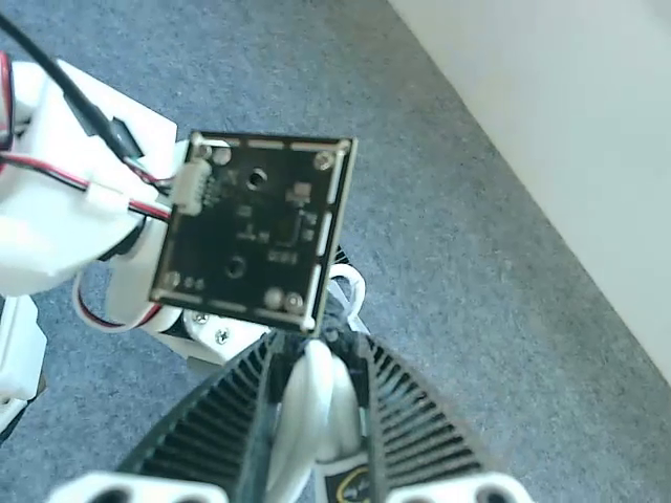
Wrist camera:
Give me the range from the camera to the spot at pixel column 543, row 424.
approx. 43 centimetres
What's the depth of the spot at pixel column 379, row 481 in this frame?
approx. 8 centimetres
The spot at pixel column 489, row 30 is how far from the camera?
approx. 54 centimetres
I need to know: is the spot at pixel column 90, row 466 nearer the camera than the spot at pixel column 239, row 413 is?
no
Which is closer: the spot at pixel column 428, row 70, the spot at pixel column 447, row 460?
the spot at pixel column 447, row 460
